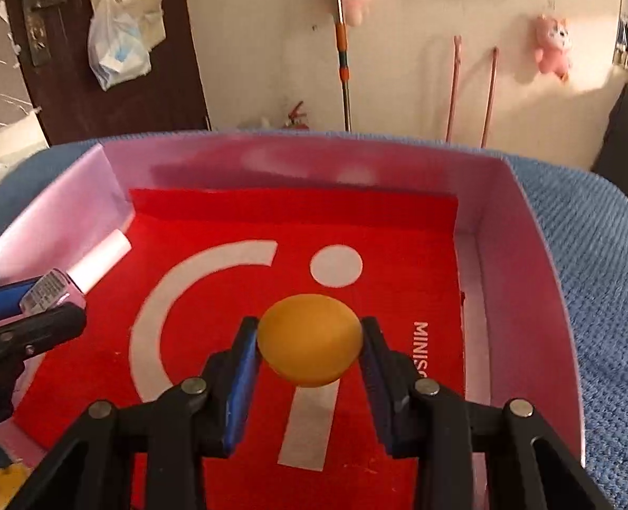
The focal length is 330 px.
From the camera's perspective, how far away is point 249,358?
0.096 metres

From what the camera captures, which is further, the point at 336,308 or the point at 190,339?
the point at 190,339

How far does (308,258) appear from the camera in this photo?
0.690ft

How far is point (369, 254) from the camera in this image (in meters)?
0.207

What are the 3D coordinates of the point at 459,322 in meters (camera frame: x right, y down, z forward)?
(0.082, 0.039, 0.167)

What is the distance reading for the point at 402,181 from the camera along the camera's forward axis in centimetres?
19.8

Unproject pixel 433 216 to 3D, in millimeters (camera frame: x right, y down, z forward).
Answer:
(80, -25, 205)

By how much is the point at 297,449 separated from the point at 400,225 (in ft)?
0.503

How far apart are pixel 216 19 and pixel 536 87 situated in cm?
130.4

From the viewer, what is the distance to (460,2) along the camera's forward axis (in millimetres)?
771

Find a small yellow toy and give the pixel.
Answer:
(10, 485)

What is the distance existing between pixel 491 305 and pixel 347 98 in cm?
104.4

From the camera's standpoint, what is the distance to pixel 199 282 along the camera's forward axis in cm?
20.4

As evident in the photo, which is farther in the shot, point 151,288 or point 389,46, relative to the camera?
point 389,46

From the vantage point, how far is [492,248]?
0.574 ft

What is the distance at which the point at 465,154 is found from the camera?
0.570 ft

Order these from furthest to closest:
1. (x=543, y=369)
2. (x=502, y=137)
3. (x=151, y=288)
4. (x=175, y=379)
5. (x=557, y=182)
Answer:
(x=502, y=137) → (x=557, y=182) → (x=151, y=288) → (x=175, y=379) → (x=543, y=369)

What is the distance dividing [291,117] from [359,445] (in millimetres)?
1307
